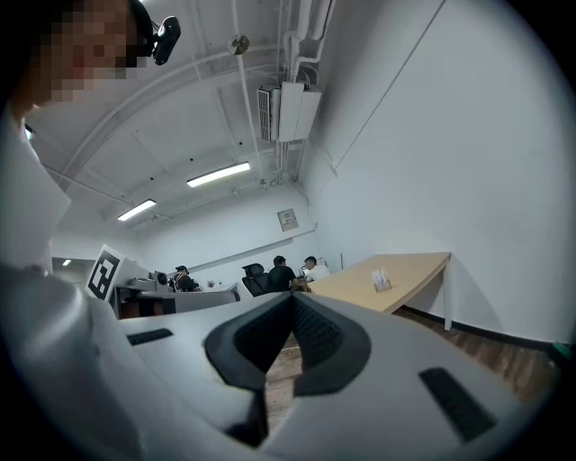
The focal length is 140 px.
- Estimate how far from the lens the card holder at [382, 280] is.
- about 2.5 ft
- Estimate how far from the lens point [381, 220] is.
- about 4.6 ft
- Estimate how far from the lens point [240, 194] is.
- about 12.4 ft
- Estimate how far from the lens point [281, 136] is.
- about 6.2 ft
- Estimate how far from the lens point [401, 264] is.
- about 3.2 ft
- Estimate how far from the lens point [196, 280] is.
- about 11.1 ft
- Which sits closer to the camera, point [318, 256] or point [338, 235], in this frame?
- point [338, 235]
